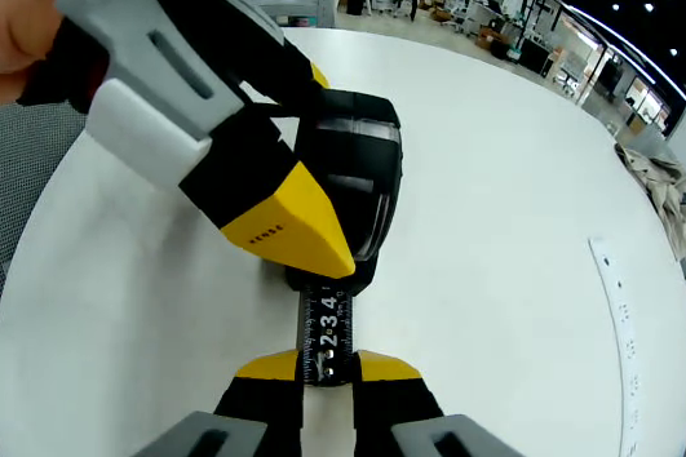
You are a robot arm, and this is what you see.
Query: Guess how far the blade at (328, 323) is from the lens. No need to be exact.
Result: 12 centimetres
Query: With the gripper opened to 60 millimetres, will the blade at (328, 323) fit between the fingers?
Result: yes
